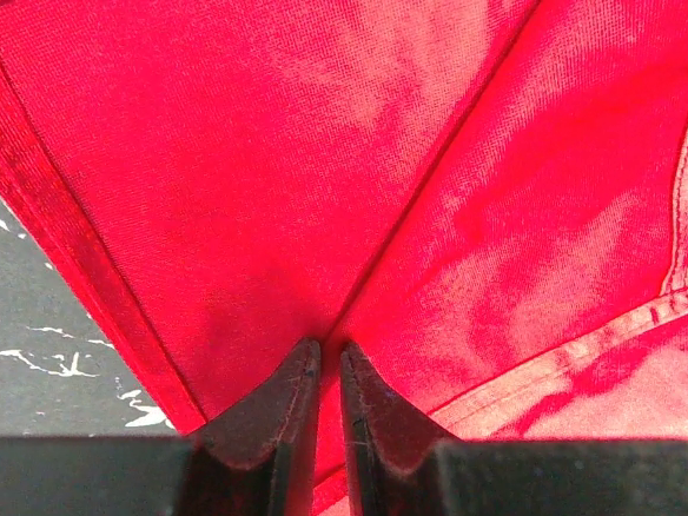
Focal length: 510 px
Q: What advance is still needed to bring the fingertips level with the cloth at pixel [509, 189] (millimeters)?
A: approx. 22 mm
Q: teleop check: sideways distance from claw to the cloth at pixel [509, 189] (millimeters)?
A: 47 mm to the right
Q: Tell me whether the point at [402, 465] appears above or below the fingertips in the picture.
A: below
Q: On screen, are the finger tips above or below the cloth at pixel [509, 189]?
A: below
